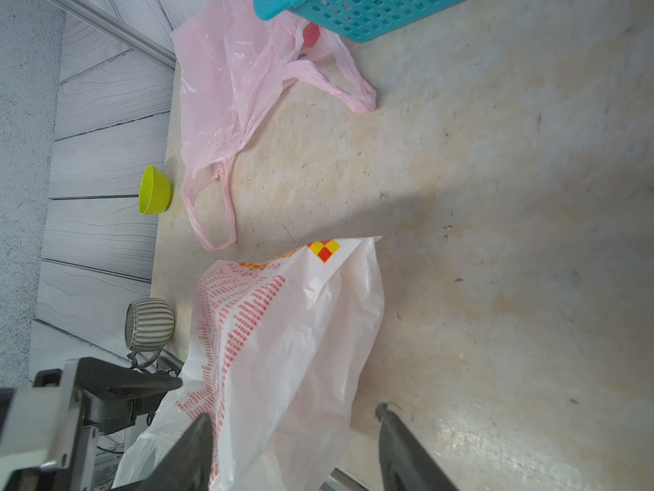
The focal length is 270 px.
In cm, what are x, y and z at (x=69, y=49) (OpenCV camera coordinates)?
(-59.7, -42.3, 59.3)

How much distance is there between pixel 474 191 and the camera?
0.203 meters

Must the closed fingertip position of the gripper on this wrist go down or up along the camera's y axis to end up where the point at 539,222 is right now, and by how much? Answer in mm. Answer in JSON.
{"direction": "up", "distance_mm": 67}

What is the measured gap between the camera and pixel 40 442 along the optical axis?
122 millimetres

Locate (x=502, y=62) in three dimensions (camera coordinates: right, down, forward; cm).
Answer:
(11.4, -11.1, 20.1)

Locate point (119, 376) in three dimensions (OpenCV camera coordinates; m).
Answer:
(-0.171, 0.100, 0.203)

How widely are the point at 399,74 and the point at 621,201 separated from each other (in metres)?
0.173

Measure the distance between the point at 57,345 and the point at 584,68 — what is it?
912 millimetres

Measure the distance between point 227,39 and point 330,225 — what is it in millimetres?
312

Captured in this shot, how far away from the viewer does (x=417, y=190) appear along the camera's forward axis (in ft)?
0.749

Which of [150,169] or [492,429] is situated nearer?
[492,429]

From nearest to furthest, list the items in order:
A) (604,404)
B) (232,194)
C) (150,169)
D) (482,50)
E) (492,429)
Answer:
(604,404) < (492,429) < (482,50) < (232,194) < (150,169)

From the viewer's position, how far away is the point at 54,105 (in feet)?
1.883

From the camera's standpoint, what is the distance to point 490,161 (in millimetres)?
199

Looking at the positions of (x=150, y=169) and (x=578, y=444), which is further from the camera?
(x=150, y=169)

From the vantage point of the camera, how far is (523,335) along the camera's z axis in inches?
6.91

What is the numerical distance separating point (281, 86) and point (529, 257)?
0.317 m

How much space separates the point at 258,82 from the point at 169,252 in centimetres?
41.3

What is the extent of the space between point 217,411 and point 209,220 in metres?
0.398

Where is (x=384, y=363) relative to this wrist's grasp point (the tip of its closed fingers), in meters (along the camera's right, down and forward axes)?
(0.056, 0.037, 0.138)

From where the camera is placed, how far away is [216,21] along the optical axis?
0.465 meters

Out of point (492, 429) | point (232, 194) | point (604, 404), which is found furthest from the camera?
point (232, 194)

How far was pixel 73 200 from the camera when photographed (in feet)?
1.933

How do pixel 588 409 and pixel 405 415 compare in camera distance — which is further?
pixel 405 415

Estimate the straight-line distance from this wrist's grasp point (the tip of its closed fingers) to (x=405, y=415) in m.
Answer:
0.156

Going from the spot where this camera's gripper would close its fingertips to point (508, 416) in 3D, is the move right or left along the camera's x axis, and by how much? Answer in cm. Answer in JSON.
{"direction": "right", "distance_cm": 11.9}

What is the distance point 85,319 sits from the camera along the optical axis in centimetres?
59.4
